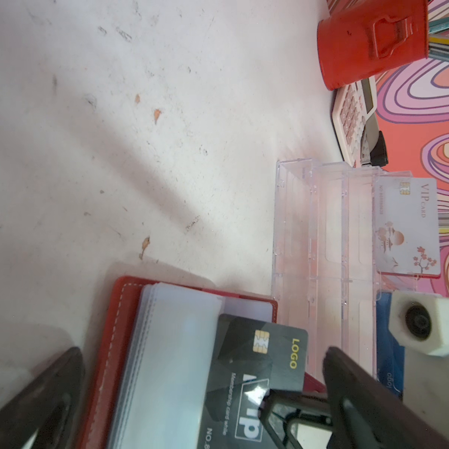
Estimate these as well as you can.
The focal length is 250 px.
A rangefinder aimed at the white card @ <407, 247> accidentally measured the dark grey VIP credit card @ <259, 351> instead. Is the resulting reading for the white card @ <407, 247> too low or too high?
a. too low
b. too high
a.
If the picture were flipped upside down, would the dark grey VIP credit card @ <259, 351> be above the white card @ <407, 247>?
a. no
b. yes
b.
If the white card @ <407, 247> shifted slightly left in the frame, would the horizontal distance between the white card @ <407, 247> and the dark grey VIP credit card @ <259, 351> shrink?
a. no
b. yes
b.
If the white card @ <407, 247> were dragged vertically to the bottom of the photo, would the bottom-right quarter contain it?
a. yes
b. no
a.
